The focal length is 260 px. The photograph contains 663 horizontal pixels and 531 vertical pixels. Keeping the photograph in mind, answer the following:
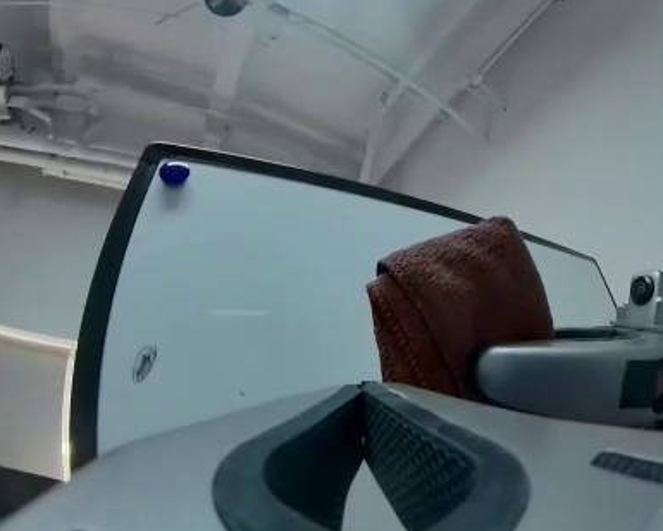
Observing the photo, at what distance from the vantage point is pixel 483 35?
1.27m

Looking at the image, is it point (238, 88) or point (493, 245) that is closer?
point (493, 245)

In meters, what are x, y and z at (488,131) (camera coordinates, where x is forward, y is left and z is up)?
(1.658, -1.189, 1.035)

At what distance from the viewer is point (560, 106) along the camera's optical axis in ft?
3.76

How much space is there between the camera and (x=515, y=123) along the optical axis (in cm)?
144.5

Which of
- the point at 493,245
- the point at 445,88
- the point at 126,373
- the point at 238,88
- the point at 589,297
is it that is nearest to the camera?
the point at 493,245

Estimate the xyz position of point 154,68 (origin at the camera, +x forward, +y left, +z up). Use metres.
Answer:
(1.615, 1.482, 1.578)

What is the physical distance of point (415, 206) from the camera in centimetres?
34.7

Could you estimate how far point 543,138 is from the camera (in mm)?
1267

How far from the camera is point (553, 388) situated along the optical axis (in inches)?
2.75

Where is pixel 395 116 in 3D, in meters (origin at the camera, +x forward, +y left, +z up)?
(2.058, -0.543, 1.319)

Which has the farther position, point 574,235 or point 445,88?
point 445,88

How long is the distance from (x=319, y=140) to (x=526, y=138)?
1788 millimetres

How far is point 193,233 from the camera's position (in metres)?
0.21

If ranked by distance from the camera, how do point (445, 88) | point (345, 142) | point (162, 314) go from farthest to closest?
point (345, 142)
point (445, 88)
point (162, 314)

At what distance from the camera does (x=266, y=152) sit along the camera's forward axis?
2443 mm

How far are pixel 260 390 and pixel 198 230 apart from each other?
142 mm

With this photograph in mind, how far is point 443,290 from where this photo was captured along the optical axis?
0.325 ft

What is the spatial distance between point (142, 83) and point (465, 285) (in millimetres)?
2783

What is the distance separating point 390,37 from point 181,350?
7.573 ft

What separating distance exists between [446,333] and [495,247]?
45 mm

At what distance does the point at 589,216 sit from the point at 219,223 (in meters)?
1.71

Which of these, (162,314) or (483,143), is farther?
(483,143)
